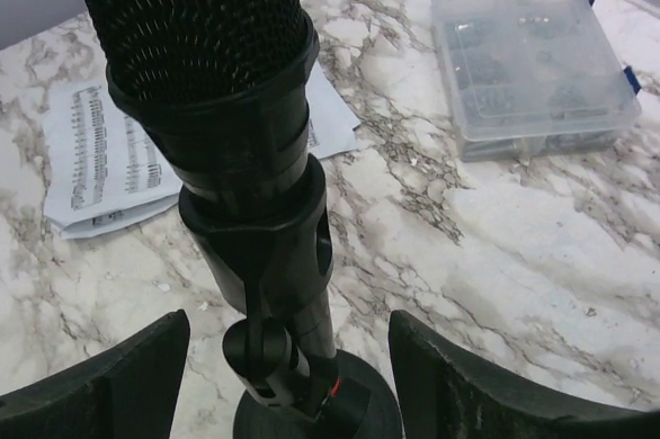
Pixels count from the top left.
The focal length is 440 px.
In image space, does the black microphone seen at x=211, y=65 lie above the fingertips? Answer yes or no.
Yes.
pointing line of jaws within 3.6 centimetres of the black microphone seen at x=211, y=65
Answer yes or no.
No.
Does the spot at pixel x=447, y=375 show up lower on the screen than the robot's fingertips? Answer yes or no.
Yes.
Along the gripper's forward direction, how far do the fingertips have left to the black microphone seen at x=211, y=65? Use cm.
0.6
